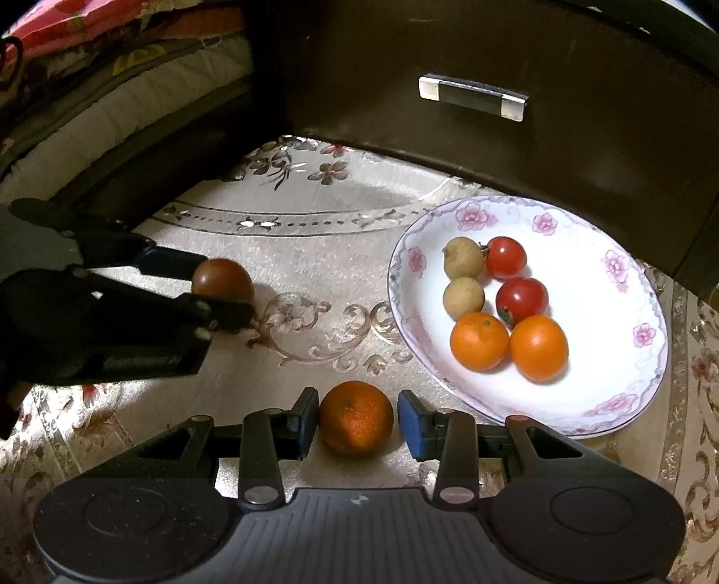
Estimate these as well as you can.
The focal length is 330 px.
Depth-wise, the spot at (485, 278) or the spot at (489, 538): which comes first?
the spot at (489, 538)

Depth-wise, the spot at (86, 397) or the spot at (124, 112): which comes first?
the spot at (86, 397)

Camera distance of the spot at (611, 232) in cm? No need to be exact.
22 centimeters

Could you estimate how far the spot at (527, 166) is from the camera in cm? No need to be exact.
24 centimeters

